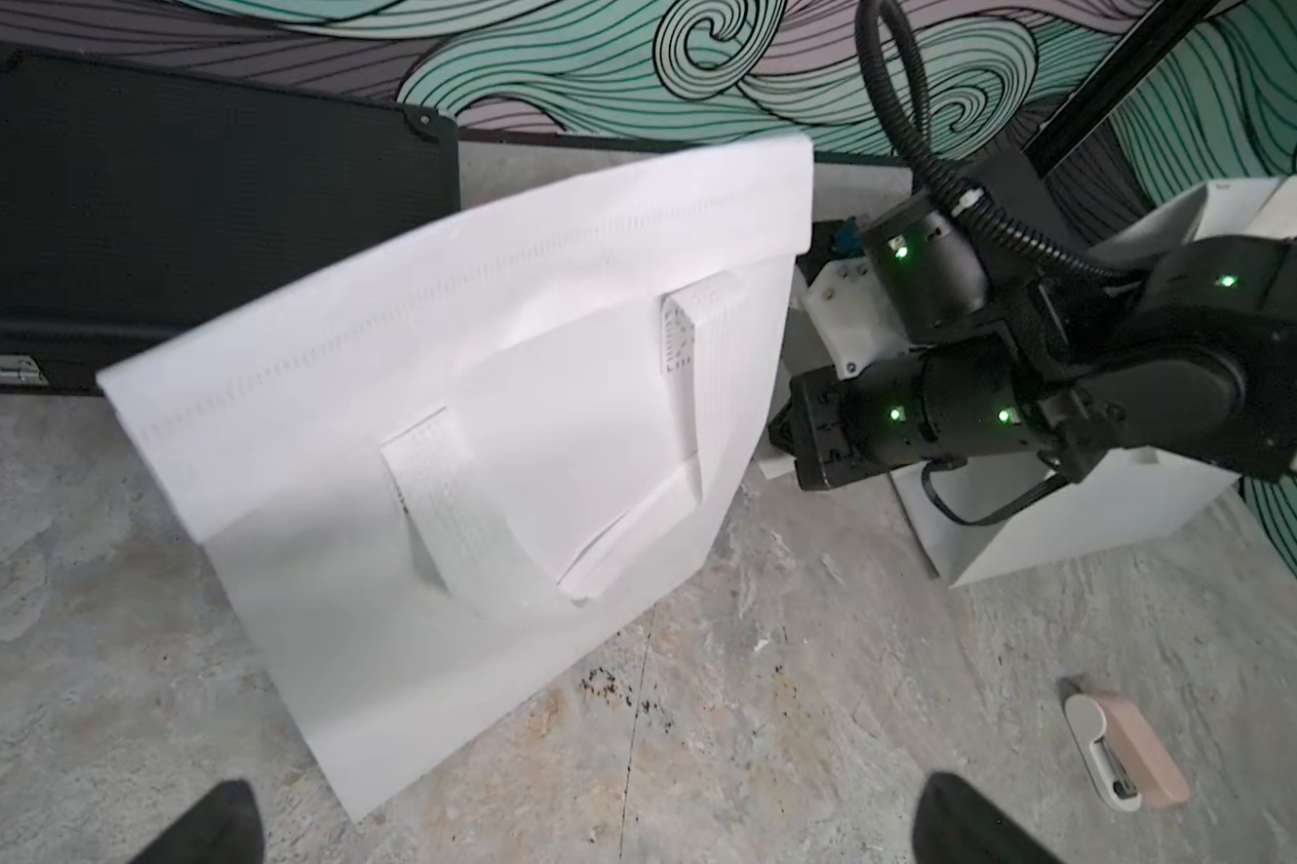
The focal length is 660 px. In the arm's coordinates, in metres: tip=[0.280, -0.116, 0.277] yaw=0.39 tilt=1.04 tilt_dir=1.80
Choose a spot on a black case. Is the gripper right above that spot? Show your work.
Black case: pixel (95, 200)
Where the gripper would land: (444, 837)
Gap right in the picture ~ -0.229 m
Gap up in the picture ~ 0.285 m
Picture right, in the arm's axes = (cos(yaw), sin(yaw)) = (cos(0.39), sin(0.39)) = (0.925, 0.380)
Picture up, in the arm's axes = (-sin(yaw), cos(yaw)) = (-0.380, 0.925)
Move = gap right * picture right + gap up * picture up = -0.229 * (0.925, 0.380) + 0.285 * (-0.380, 0.925) = (-0.320, 0.177) m
New position = tip + move = (0.280, -0.116) + (-0.320, 0.177) = (-0.040, 0.061) m
Distance to move = sqrt((-0.320)**2 + 0.177**2) = 0.366 m
Lined up (within 0.02 m)? 0.366 >= 0.02, so no
